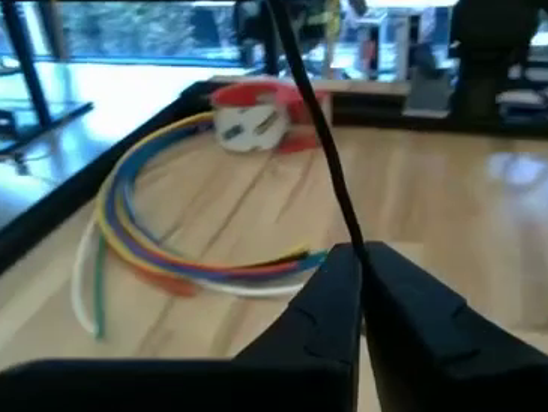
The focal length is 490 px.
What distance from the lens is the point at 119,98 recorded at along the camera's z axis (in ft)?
10.566

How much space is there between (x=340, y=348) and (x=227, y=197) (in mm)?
404

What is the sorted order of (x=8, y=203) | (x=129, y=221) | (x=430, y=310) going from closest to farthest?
1. (x=430, y=310)
2. (x=129, y=221)
3. (x=8, y=203)

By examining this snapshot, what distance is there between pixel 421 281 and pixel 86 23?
3.918 metres

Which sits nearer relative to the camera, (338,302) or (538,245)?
(338,302)

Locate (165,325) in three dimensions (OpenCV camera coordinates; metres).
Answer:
(-0.070, 0.078, 0.327)

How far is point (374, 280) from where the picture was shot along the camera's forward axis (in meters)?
0.085

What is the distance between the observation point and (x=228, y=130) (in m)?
0.530

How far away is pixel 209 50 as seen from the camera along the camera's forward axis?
345.8cm

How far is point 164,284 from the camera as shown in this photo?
360 millimetres

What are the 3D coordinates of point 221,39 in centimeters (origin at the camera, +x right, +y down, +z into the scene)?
(-36.6, -117.0, 341.2)

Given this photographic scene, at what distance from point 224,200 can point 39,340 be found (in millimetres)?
193

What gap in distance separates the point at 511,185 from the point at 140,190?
0.358 m

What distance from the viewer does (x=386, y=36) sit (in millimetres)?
3126

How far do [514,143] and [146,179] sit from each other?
15.69 inches

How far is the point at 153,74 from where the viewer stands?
11.749ft

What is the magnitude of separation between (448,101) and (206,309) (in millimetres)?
393

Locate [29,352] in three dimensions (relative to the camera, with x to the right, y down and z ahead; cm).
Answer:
(-15.2, 9.1, 31.7)

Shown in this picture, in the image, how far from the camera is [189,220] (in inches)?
17.00

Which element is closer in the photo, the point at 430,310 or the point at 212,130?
the point at 430,310

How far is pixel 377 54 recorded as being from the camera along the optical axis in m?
3.194

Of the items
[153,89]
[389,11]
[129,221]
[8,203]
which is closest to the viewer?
[129,221]

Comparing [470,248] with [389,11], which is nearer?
[470,248]
